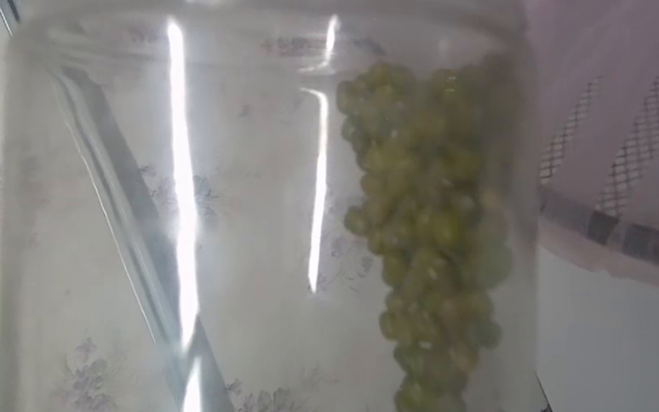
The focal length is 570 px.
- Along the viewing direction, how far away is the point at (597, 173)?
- 17.5 cm
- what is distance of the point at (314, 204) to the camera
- 7.0 cm
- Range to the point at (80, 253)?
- 7.1 cm
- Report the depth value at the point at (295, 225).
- 6.9 cm
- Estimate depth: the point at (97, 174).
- 7.9 cm
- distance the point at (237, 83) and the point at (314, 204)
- 2.4 cm
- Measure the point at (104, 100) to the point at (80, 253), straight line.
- 2.6 cm
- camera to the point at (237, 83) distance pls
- 8.3 cm
